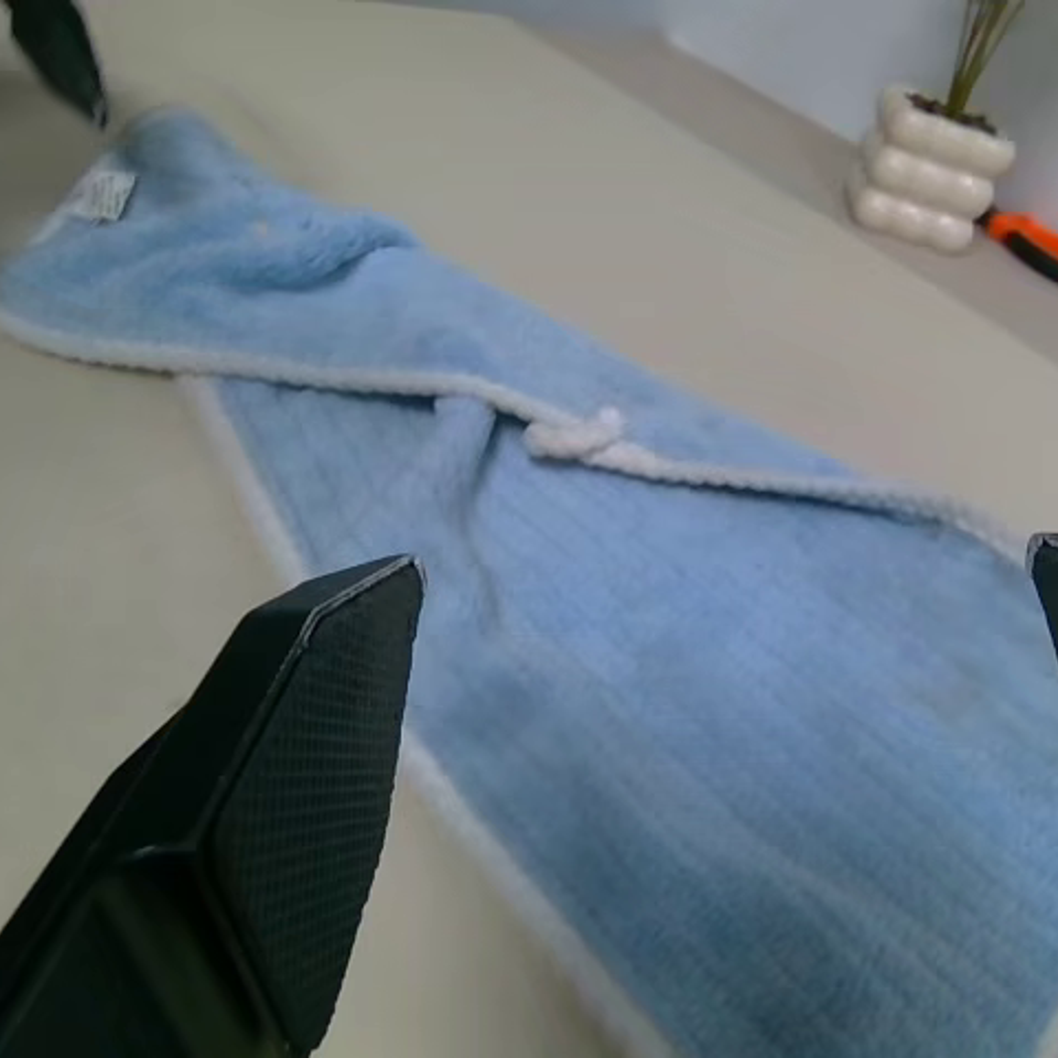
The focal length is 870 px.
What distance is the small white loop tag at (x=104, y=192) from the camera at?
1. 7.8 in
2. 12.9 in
2. 12.9 in
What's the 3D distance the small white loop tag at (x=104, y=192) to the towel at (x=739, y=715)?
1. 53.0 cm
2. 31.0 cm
2. 31.0 cm
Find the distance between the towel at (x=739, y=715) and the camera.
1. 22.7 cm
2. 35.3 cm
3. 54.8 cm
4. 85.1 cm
1. 22.7 cm
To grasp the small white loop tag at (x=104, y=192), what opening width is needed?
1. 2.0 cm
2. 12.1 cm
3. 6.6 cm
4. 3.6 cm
1. 2.0 cm
